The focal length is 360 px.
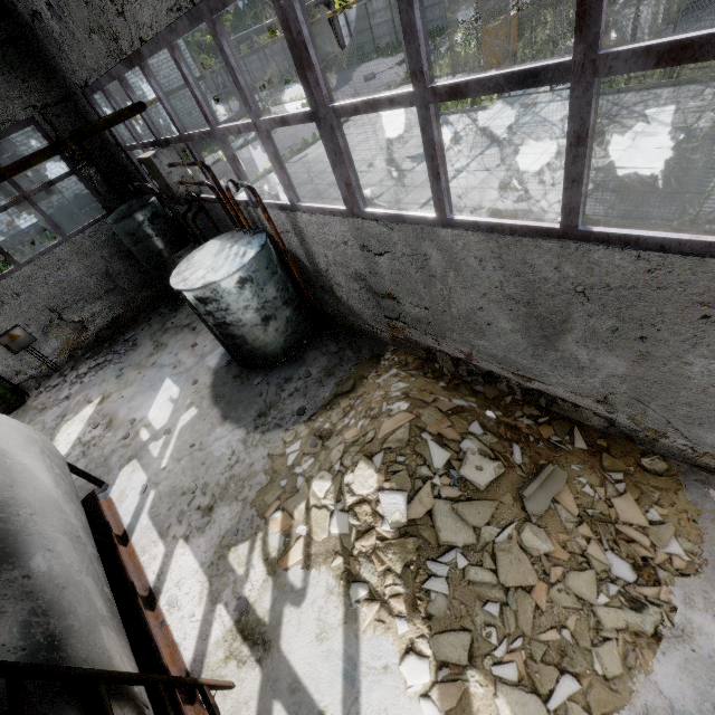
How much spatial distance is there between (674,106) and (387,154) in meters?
8.82

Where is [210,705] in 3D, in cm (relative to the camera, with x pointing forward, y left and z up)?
(323, 133, -314)

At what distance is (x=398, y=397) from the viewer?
5.12 metres

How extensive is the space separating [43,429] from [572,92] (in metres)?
11.5

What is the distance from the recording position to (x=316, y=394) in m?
6.49

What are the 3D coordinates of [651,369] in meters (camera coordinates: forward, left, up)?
(3.42, -2.82, -0.11)

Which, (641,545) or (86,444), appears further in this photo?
(86,444)

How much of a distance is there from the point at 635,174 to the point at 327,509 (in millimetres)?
9591

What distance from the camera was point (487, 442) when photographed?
4336 millimetres

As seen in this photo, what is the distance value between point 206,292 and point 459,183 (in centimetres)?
820

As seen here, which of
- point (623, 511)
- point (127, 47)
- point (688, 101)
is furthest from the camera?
point (688, 101)

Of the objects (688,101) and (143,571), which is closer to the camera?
(143,571)

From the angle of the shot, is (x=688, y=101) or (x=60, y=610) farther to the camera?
(x=688, y=101)

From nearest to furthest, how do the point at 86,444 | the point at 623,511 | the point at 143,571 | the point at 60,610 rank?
the point at 60,610, the point at 623,511, the point at 143,571, the point at 86,444

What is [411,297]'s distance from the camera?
521cm

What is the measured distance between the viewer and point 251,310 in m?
6.54

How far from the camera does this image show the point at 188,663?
4223 millimetres

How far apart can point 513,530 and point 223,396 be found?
5712 millimetres

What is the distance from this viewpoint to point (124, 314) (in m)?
11.2

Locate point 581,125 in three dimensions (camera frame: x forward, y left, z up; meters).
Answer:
(2.51, -1.57, 1.63)

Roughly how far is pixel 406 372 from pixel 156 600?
481cm

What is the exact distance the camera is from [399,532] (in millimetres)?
3920

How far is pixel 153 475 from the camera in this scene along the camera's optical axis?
645 centimetres
